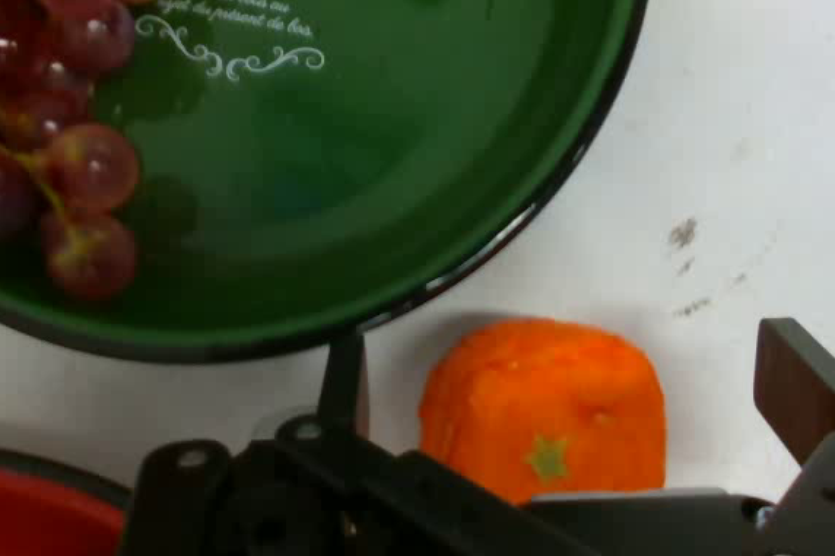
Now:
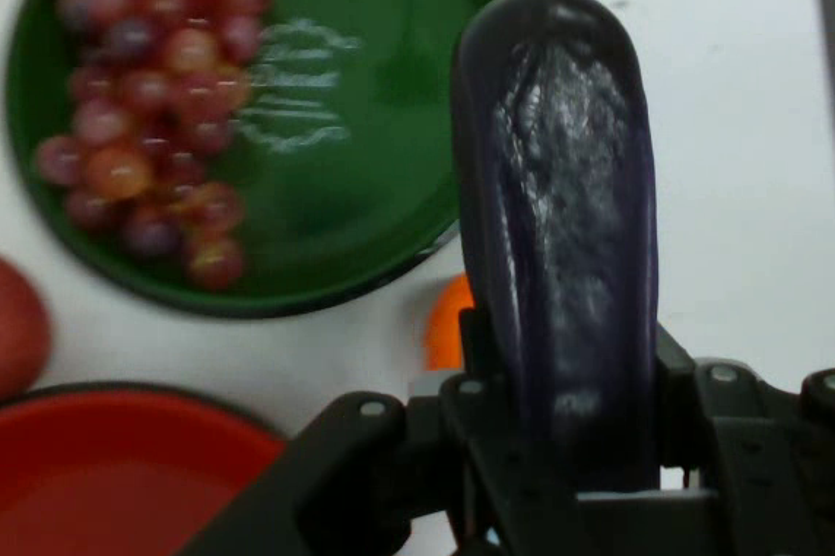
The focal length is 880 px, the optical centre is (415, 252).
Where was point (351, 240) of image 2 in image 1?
[317, 230]
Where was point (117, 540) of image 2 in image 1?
out of view
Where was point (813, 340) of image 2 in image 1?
out of view
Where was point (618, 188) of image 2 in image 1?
out of view
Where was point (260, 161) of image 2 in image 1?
[185, 89]
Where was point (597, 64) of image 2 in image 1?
out of view
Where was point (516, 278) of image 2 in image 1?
out of view
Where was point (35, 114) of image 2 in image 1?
out of view
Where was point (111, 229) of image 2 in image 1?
out of view
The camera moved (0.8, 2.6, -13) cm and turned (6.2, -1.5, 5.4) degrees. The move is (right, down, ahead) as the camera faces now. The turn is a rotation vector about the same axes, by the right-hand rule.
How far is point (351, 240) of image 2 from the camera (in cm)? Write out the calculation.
In image 1: (317, 230)
Lens distortion: small
Without the rotation = (317, 230) rotated by (-6.2, 1.5, -5.4) degrees = (343, 333)
Disparity in y = 333 - 240 = 93 px
Pixels from centre = 333 - 252 = 81 px
Depth = (focal length · move down - pixels from centre · move ahead) / disparity = (880 · 2.6 - 81 · (-13)) / 93 = (2288 - (-1053)) / 93 = 3341 / 93 = 35.9 cm
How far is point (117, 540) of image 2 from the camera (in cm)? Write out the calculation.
In image 1: out of view, so can't triangulate
Depth ≈ 33.4 cm
